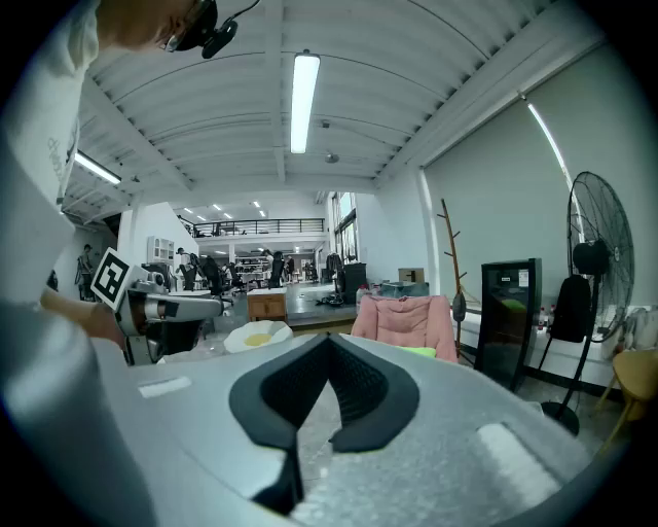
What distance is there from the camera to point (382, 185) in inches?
111.37

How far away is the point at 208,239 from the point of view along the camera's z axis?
14.946 ft

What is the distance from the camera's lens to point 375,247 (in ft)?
10.814

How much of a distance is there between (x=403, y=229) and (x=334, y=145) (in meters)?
1.688

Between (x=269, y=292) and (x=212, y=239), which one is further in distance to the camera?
(x=212, y=239)

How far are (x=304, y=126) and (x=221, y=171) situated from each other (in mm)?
1808

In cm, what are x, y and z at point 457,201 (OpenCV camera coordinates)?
(160.1, -71.9, 155.5)

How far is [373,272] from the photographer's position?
3.445 metres

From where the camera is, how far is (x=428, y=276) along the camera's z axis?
1932mm

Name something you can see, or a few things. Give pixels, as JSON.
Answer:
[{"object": "green pillow", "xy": [418, 351]}, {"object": "fan", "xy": [593, 271]}]

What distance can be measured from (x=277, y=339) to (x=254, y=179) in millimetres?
2629

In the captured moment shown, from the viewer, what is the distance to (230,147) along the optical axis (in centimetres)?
166.1

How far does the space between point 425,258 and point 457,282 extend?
0.850m

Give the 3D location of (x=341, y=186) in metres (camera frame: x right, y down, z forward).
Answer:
(0.241, -1.389, 2.838)

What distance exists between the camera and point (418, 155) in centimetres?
184.3

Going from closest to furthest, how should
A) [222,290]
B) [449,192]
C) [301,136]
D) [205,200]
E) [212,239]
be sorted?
[301,136], [449,192], [205,200], [222,290], [212,239]

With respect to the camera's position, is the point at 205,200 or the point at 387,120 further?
the point at 205,200

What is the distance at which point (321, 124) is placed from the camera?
5.130 ft
